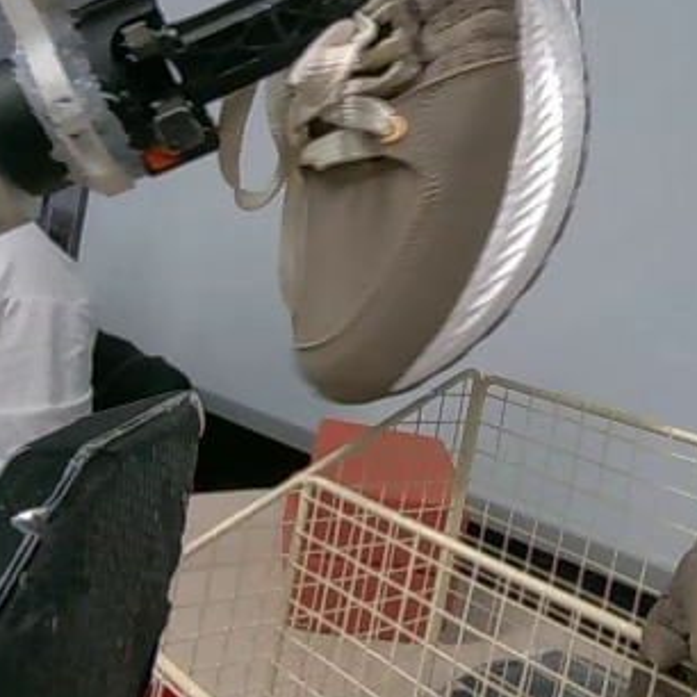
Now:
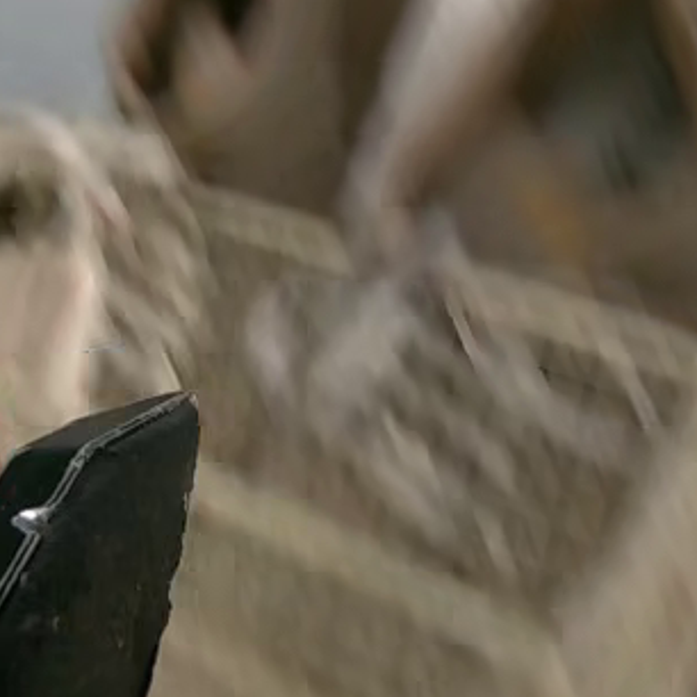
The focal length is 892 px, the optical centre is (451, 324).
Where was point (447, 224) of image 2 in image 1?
out of view
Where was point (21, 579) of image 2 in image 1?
on the gripper
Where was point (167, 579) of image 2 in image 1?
on the gripper
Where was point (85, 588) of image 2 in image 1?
on the gripper
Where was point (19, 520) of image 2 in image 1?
on the gripper
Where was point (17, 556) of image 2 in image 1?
on the gripper
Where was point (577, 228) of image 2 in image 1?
out of view
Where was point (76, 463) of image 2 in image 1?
on the gripper
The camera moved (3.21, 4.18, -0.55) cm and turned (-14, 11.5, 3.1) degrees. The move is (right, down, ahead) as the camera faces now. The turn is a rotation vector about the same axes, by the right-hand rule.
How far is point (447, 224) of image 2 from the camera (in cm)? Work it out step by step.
In image 1: out of view, so can't triangulate
Estimated depth ~ 22.1 cm
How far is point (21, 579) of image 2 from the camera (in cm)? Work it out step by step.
In image 1: it moves with the camera, so can't triangulate
Estimated depth ~ 6.2 cm
